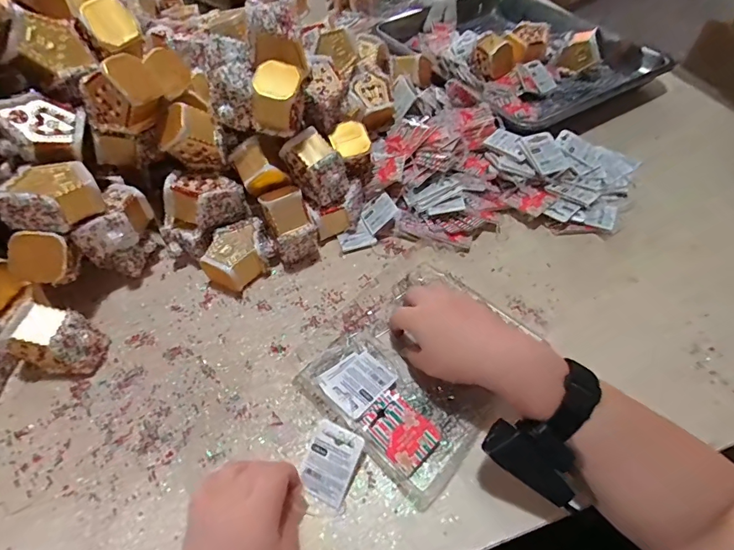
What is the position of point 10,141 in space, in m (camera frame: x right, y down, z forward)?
(-0.351, -0.132, 0.414)

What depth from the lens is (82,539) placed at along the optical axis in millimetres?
343

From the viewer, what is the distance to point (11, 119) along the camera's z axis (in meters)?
0.41

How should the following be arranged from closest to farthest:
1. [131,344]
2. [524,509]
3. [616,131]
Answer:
[524,509] → [131,344] → [616,131]

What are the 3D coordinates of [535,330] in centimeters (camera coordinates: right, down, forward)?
(17.8, 5.9, 44.6)

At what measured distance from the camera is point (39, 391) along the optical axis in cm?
42.1

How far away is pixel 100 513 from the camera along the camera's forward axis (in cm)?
35.4

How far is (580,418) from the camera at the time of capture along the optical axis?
313 millimetres

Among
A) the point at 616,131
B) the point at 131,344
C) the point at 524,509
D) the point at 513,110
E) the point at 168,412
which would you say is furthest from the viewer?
the point at 616,131

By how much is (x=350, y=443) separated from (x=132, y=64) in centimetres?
43.0

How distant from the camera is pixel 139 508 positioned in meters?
0.36

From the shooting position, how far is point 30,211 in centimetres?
40.2

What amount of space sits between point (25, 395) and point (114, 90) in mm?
317

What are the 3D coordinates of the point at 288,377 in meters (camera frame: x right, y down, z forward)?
(-0.079, 0.103, 0.423)

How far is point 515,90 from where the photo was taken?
2.193 ft

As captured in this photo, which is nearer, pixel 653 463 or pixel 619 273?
pixel 653 463

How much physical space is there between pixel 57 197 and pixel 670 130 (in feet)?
3.22

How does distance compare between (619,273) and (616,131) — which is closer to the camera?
(619,273)

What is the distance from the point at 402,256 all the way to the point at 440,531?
29.0 cm

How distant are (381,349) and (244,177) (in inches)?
10.06

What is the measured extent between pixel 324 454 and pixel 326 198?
282mm

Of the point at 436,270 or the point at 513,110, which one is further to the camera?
the point at 513,110

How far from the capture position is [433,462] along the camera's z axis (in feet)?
1.20
